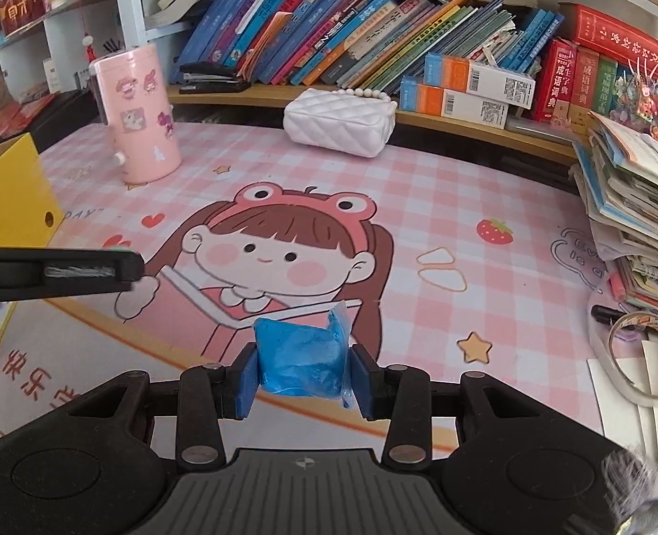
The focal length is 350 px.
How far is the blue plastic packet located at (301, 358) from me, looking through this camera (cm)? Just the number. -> 13
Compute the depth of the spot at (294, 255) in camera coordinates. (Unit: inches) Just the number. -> 11
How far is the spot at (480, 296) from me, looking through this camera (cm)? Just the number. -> 25
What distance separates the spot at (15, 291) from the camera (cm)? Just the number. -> 10
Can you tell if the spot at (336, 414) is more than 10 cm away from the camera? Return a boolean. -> true
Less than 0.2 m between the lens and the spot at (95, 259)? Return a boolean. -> true
